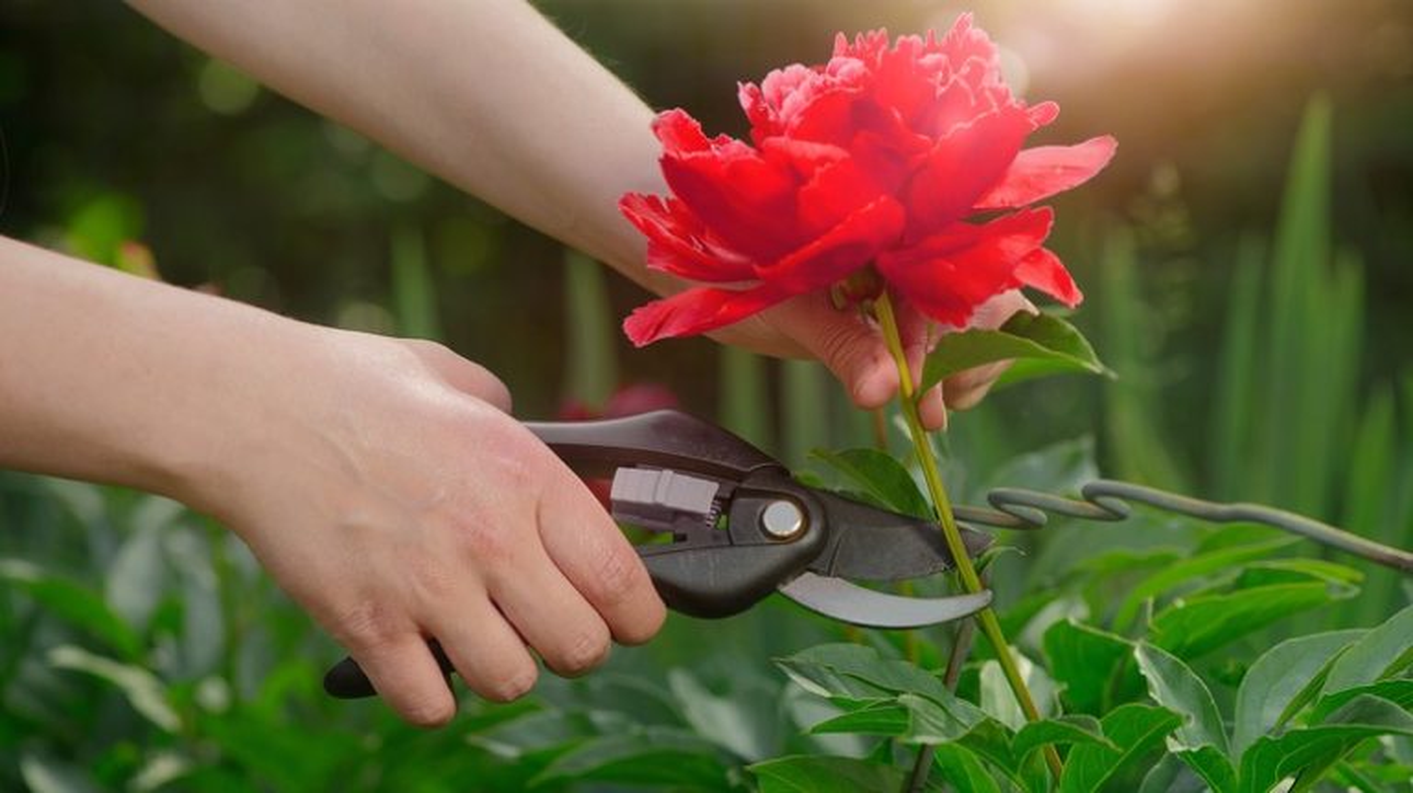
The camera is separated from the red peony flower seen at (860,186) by 30.6 in.
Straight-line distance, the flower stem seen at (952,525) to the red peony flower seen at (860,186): 4.2 in.
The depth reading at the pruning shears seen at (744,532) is 33.7 in.
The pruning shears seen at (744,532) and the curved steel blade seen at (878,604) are 1.9 in apart.
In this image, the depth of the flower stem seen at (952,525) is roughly 32.1 in.
